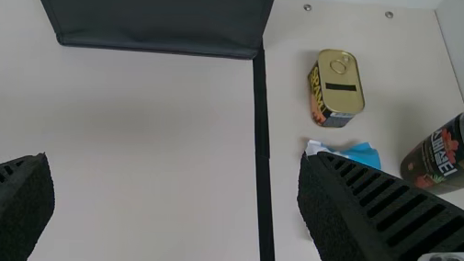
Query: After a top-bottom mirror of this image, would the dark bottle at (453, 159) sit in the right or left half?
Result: right
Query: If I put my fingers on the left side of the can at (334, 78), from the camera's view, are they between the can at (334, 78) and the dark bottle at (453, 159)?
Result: no
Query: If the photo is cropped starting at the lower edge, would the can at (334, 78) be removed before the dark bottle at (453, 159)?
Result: no
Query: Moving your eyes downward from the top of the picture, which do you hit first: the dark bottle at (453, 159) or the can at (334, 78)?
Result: the can
